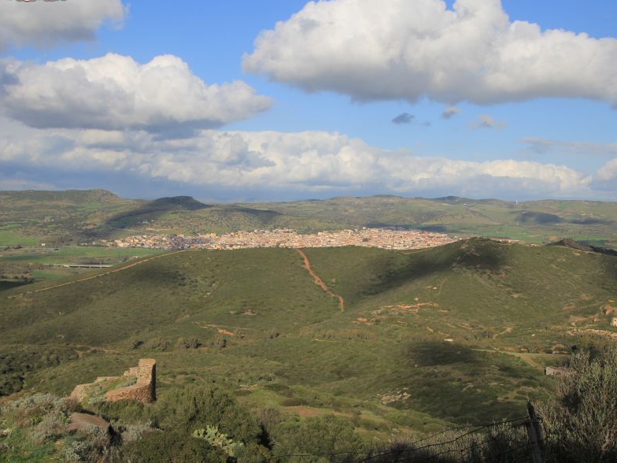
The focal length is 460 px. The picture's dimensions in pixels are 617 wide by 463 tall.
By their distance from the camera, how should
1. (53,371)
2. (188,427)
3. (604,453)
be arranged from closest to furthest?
(604,453) < (188,427) < (53,371)

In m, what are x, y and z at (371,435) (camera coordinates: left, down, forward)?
(-3.19, 10.31, 23.28)

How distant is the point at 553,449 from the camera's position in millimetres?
12310

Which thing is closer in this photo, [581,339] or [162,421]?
[162,421]

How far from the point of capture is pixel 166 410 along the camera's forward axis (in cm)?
1952

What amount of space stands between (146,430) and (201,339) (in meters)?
52.8

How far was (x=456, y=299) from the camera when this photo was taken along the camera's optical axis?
73236 millimetres

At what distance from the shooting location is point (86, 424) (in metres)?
15.2

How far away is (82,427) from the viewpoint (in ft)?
48.4

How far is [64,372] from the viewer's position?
44.3 meters

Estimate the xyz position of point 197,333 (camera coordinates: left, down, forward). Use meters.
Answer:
(16.86, 15.45, 69.23)

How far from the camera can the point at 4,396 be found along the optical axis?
38.2 metres

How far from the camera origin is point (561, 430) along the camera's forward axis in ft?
43.6

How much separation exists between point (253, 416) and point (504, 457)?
1311 cm

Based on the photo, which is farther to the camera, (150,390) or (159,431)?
(150,390)

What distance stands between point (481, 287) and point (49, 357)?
64.5 metres

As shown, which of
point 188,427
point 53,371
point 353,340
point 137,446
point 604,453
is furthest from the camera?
point 353,340

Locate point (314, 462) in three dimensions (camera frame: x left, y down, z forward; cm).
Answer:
(-23, 937, 1868)

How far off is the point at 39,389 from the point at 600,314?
2449 inches

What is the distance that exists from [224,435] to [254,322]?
194 ft

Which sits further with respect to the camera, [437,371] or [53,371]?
[53,371]

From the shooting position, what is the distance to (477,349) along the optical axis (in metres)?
46.8

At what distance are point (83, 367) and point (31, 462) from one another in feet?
122
